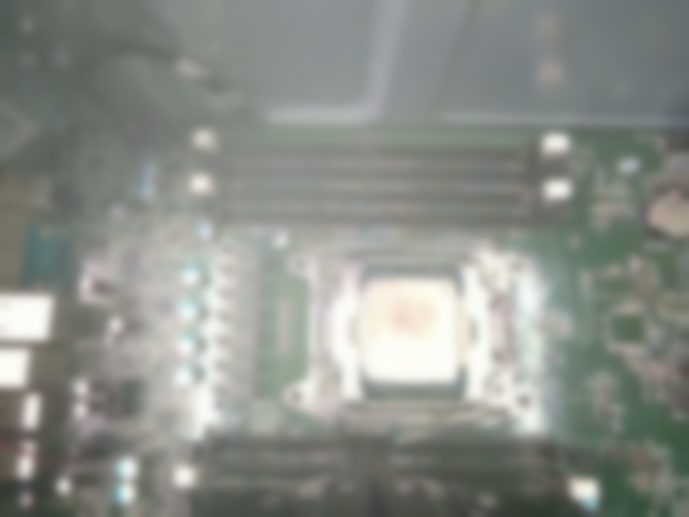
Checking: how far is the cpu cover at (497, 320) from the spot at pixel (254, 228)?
~11cm
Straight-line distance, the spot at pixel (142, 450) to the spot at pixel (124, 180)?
Just about 12cm.
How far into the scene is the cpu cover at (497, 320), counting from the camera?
Around 19cm.
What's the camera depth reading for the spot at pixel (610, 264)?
Maybe 20cm.
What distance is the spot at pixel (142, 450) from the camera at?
Approximately 19cm.
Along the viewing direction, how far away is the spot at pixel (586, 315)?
Looks like 20cm.
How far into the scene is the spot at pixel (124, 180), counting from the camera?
It's about 21cm away.
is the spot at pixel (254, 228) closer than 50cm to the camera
yes
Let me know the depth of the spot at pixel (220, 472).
That's 18cm.
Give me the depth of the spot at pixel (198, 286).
I'd say 20cm.
